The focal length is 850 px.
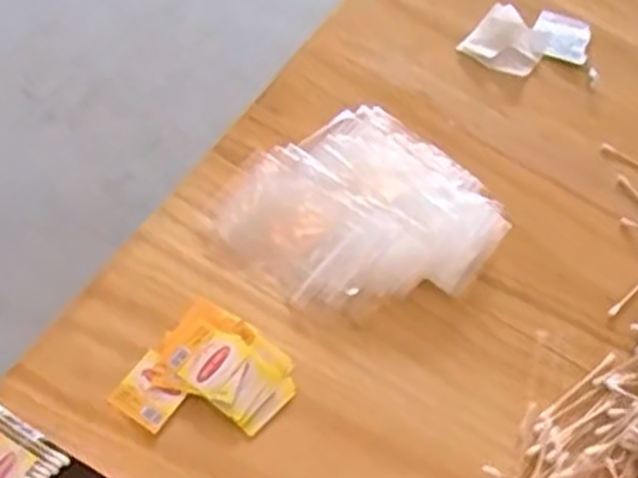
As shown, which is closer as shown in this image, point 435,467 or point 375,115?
point 435,467

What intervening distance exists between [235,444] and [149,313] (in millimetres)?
104

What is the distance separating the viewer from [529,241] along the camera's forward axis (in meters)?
0.610

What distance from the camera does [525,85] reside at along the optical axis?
26.94 inches

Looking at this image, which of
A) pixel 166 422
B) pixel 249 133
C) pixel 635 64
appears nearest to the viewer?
pixel 166 422

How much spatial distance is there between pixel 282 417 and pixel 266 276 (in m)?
0.099

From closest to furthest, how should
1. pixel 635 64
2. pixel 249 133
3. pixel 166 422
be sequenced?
1. pixel 166 422
2. pixel 249 133
3. pixel 635 64

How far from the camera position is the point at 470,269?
57.6 centimetres

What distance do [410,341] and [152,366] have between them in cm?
16.7

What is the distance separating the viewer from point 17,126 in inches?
49.40

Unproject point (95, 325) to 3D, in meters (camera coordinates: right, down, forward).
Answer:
(-0.143, 0.056, 0.543)

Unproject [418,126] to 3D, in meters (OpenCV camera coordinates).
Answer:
(0.075, -0.086, 0.655)

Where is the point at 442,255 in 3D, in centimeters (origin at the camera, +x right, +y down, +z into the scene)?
(8.2, 1.1, 57.0)

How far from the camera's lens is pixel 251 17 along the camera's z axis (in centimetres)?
137.7

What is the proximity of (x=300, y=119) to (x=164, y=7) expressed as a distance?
0.768 metres

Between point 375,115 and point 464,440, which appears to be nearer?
point 464,440

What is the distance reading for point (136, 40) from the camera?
1.285 m

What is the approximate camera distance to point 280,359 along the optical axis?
53.8 cm

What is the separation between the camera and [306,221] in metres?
0.582

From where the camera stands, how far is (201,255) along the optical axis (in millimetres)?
577

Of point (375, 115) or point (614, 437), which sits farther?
point (375, 115)

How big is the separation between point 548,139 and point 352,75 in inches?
6.21
